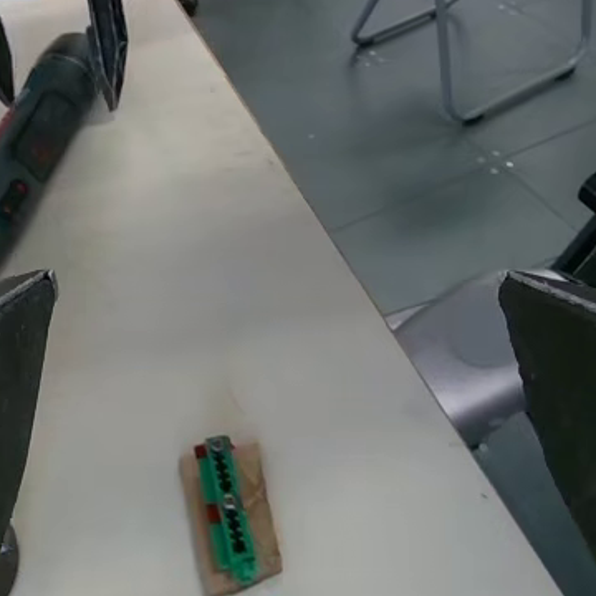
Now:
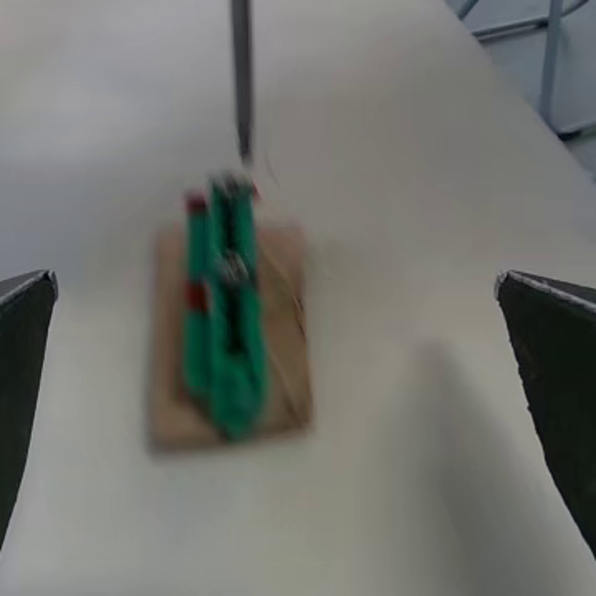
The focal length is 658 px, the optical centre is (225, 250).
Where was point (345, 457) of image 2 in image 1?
[301, 585]
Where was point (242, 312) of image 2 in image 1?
[239, 524]
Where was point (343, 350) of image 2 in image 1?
[292, 522]
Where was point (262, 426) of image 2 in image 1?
[258, 577]
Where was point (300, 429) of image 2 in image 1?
[278, 573]
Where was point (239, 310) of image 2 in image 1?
[237, 523]
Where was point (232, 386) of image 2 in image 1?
[241, 567]
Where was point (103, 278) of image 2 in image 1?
[157, 500]
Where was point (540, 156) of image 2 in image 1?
[387, 363]
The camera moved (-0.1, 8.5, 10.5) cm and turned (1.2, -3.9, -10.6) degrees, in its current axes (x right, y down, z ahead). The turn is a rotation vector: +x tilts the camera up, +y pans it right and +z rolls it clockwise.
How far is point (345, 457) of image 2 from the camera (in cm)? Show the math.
In image 1: (301, 585)
Lens distortion: small
Without the rotation = (301, 585) rotated by (-1.2, 3.9, 10.6) degrees = (282, 618)
Shift in y = 618 - 457 = 161 px
Pixels from centre = 618 - 250 = 368 px
Depth = (focal length * move down - pixels from centre * move ahead) / shift = (658 * 8.5 - 368 * 10.5) / 161 = (5593 - 3864) / 161 = 1729 / 161 = 10.7 cm
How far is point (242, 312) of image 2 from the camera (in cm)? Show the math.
In image 1: (239, 524)
Lens distortion: small
Without the rotation = (239, 524) rotated by (-1.2, 3.9, 10.6) degrees = (231, 543)
Shift in y = 543 - 312 = 231 px
Pixels from centre = 543 - 250 = 293 px
Depth = (focal length * move down - pixels from centre * move ahead) / shift = (658 * 8.5 - 293 * 10.5) / 231 = (5593 - 3076.5) / 231 = 2516.5 / 231 = 10.9 cm
